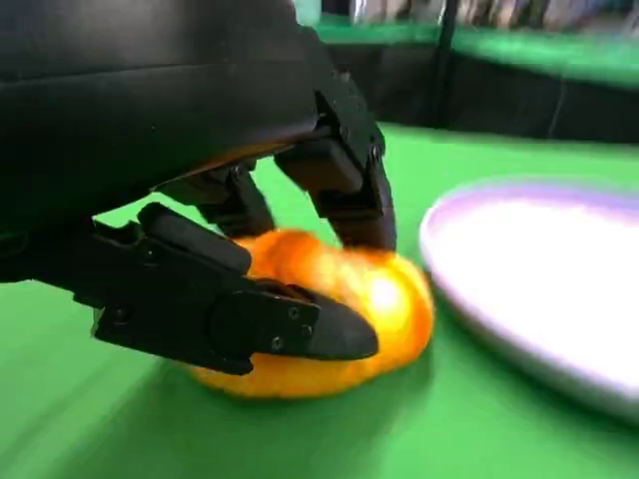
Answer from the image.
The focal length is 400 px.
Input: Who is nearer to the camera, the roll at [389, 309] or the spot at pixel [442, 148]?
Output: roll at [389, 309]
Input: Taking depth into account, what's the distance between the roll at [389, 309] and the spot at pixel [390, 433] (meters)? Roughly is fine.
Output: 0.04
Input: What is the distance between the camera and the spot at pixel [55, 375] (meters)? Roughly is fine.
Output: 0.15
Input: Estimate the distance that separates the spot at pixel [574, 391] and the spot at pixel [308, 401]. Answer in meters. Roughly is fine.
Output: 0.09
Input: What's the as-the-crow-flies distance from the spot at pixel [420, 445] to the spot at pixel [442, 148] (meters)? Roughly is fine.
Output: 0.40
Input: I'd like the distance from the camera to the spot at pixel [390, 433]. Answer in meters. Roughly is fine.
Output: 0.13
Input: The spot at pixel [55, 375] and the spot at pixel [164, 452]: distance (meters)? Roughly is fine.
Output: 0.06
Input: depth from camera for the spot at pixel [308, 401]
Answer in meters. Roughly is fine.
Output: 0.14
